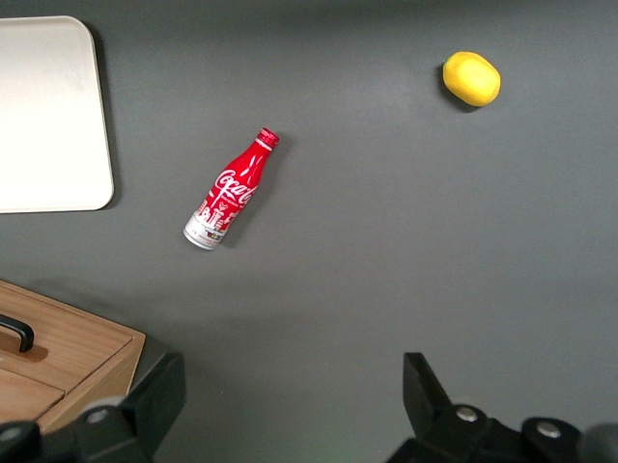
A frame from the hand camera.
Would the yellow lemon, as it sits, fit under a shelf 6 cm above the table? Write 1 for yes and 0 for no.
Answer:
1
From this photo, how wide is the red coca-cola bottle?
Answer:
Around 5.2 cm, I'd say.
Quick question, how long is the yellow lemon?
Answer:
Approximately 8.2 cm.
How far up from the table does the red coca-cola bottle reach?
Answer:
It's 4.7 cm tall.
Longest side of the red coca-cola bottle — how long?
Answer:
Somewhere around 19.1 cm.
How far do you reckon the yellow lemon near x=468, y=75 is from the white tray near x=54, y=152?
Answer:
approx 59.9 cm
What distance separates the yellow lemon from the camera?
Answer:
It's 48.4 cm away.
